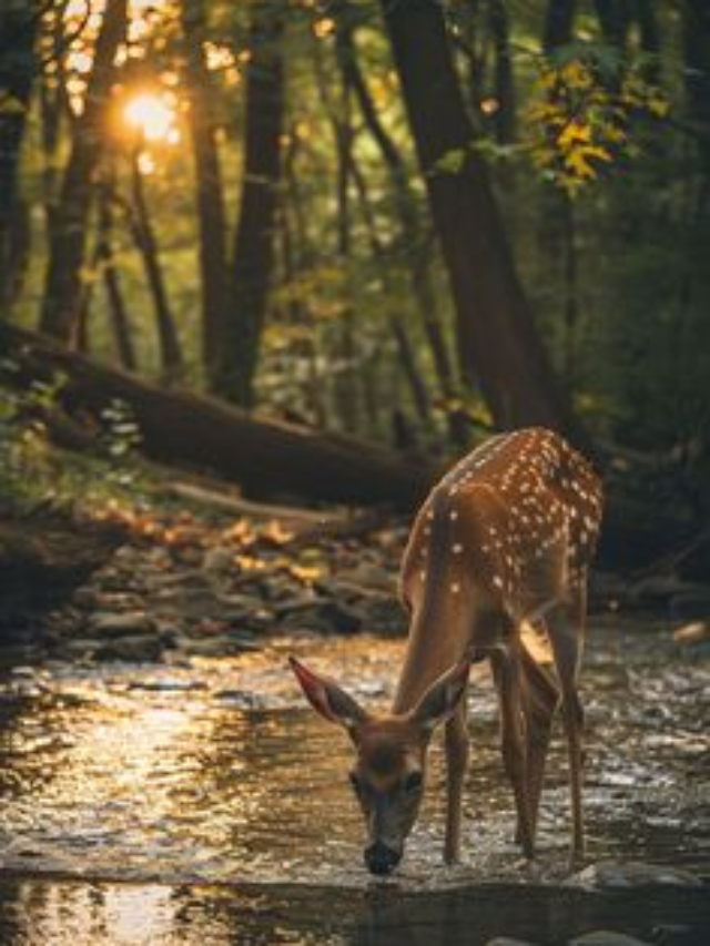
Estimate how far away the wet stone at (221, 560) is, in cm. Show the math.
Edge pixels: (200, 566), (236, 566)
Real size ≈ 29.3 cm
Apparent size = 236 - 200 = 36 px
Focal length ≈ 2340 px
Distance from the camera = focal length × real size / apparent size = 2340 × 29.3 / 36 = 1904.5 cm
